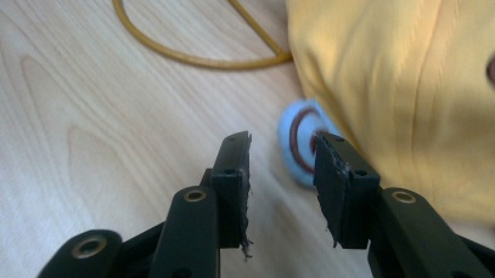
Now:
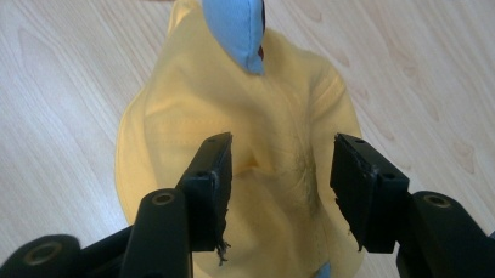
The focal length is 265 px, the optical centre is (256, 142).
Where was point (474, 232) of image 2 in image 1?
on the gripper
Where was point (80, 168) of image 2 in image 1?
out of view
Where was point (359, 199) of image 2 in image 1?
on the gripper
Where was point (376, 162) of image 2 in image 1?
on the gripper
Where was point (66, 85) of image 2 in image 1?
[131, 197]
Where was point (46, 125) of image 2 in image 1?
hidden
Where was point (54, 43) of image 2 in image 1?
[115, 137]
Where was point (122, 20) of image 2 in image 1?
[206, 97]
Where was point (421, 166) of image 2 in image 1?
out of view
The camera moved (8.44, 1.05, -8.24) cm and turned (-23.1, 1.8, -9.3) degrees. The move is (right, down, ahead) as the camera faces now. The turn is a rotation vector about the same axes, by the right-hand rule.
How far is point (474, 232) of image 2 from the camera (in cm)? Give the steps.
Match in image 1: it moves with the camera, so can't triangulate
Depth by eye ≈ 5.7 cm
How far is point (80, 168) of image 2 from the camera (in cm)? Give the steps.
Match in image 1: out of view, so can't triangulate
Depth by eye ≈ 19.7 cm
